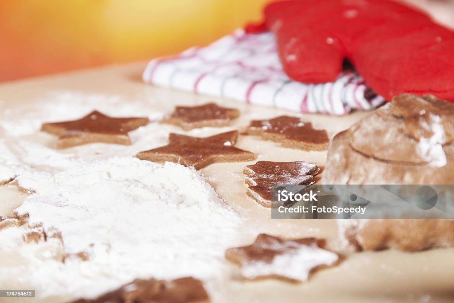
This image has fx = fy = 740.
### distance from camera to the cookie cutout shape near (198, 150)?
50.4 cm from the camera.

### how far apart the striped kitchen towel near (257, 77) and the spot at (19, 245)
It comes to 30.7 cm.

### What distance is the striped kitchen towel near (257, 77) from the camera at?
65.7 cm from the camera.

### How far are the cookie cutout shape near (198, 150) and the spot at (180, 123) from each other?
Straight line: 7.4 cm.

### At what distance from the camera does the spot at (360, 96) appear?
Depth: 57.7 cm.

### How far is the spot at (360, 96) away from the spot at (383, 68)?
Around 3.9 cm, point to point.

